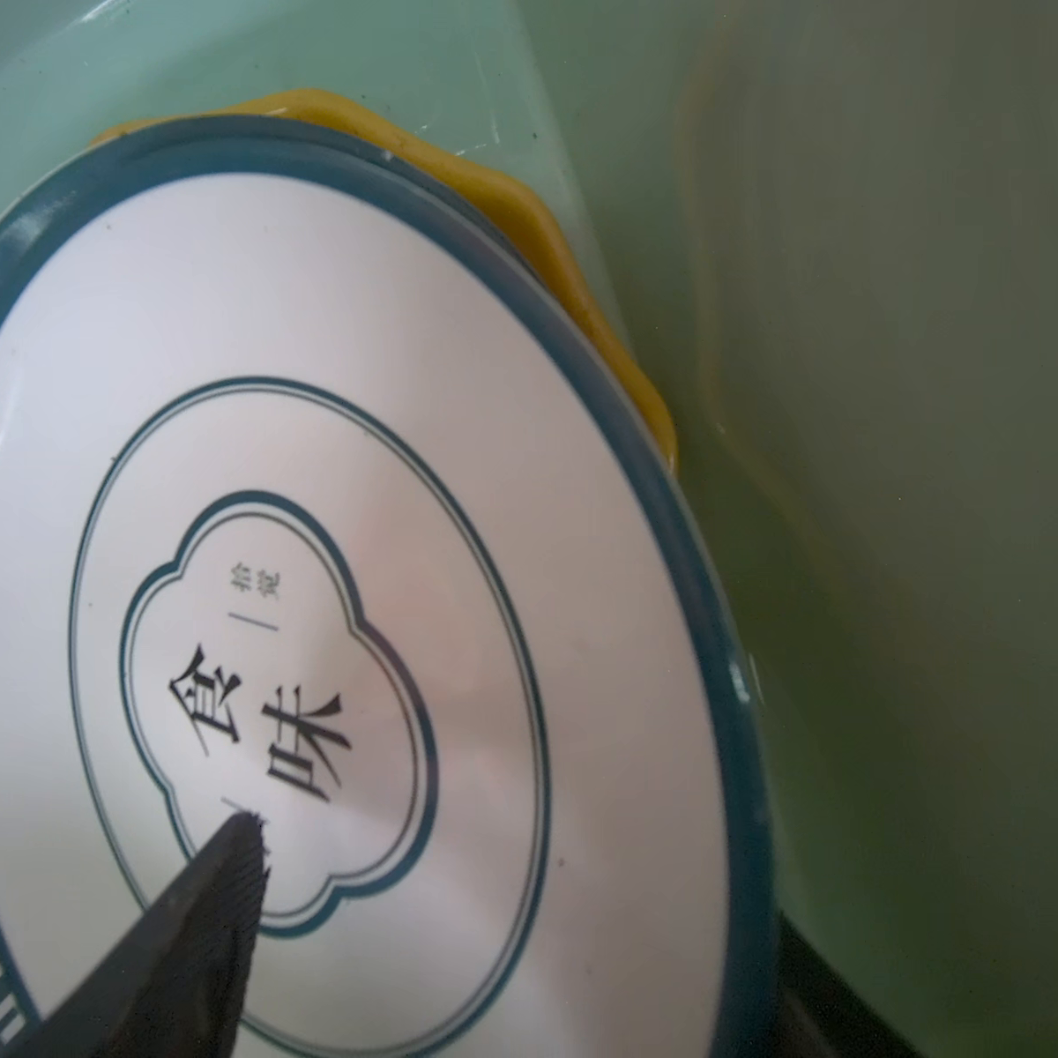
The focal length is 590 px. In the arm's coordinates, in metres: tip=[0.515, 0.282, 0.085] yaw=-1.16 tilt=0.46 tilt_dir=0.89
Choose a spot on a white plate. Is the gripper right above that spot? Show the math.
White plate: pixel (333, 549)
Spot straight below the gripper: (450, 843)
Error right in the picture: about -0.019 m
Error up in the picture: about 0.043 m
Picture right, in the arm's axes = (cos(yaw), sin(yaw)) = (cos(-1.16), sin(-1.16)) = (0.399, -0.917)
Picture up, in the arm's axes = (-sin(yaw), cos(yaw)) = (0.917, 0.399)
Move = error right * picture right + error up * picture up = -0.019 * (0.399, -0.917) + 0.043 * (0.917, 0.399) = (0.032, 0.035) m
Target = tip + move = (0.515, 0.282) + (0.032, 0.035) = (0.547, 0.317) m
Length of the move = sqrt(0.032^2 + 0.035^2) = 0.047 m
Lined up (within 0.02 m)? 0.047 >= 0.02, so no
